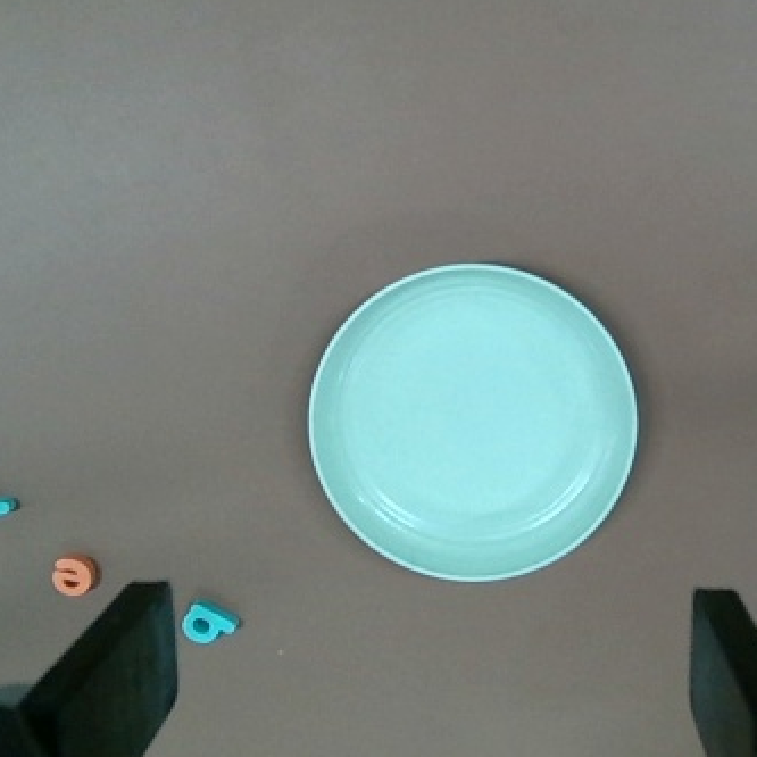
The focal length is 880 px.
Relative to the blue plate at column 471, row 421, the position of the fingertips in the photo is lower.
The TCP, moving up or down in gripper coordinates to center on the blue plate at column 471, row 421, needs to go 7 cm down.
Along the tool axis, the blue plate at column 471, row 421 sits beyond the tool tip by 38 cm.
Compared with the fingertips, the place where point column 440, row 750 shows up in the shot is lower.
